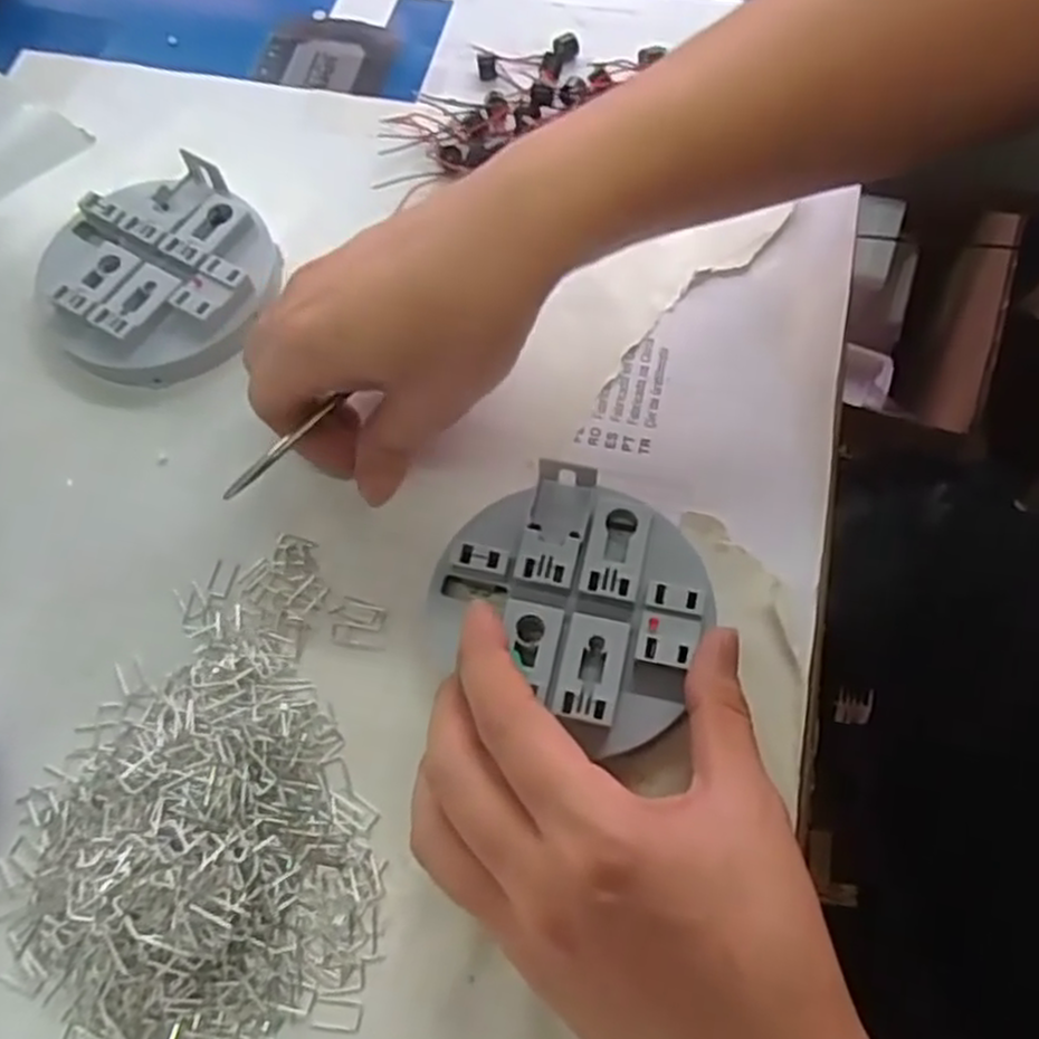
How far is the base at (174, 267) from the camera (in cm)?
37.9
